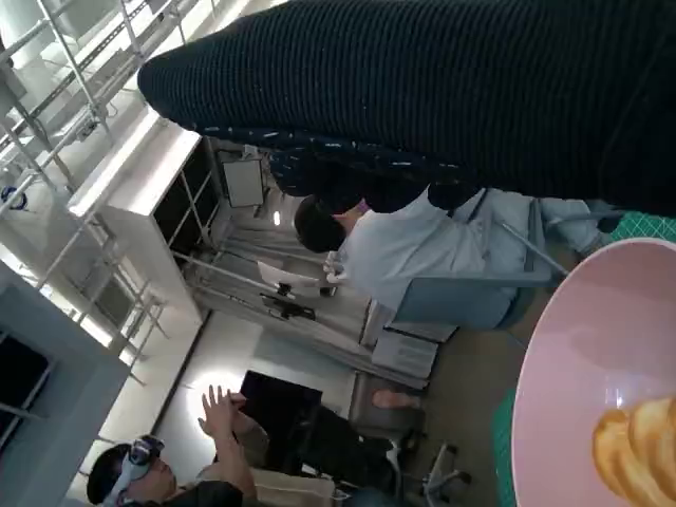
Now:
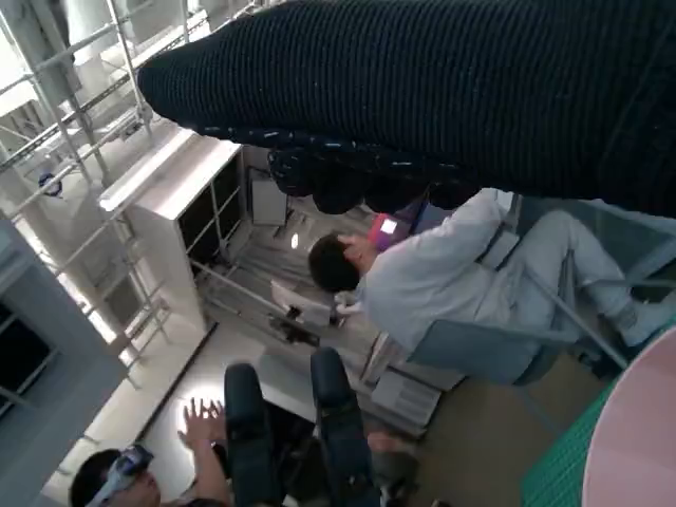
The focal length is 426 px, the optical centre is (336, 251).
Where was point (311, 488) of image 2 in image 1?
[323, 453]
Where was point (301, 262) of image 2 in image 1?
[286, 238]
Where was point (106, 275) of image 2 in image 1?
[90, 279]
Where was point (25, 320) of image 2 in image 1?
[18, 336]
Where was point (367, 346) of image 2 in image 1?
[361, 311]
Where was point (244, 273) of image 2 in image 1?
[230, 257]
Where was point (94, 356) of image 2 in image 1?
[94, 361]
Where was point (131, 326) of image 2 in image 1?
[126, 326]
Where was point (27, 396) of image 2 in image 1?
[34, 409]
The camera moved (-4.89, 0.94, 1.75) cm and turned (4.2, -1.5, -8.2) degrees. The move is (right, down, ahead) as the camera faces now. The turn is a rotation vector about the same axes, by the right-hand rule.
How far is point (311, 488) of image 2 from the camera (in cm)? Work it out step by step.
Match in image 1: (323, 453)
Lens distortion: small
Corrected for the turn = (323, 453) rotated by (-4.2, 1.5, 8.2) degrees = (302, 489)
Parallax in x = 302 - 311 = -9 px, too small to triangulate
Estimated depth ≈ 246.9 cm
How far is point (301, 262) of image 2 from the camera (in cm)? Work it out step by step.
Match in image 1: (286, 238)
Lens distortion: small
Corrected for the turn = (286, 238) rotated by (-4.2, 1.5, 8.2) degrees = (297, 263)
Parallax in x = 297 - 301 = -4 px, too small to triangulate
Estimated depth ≈ 510.4 cm
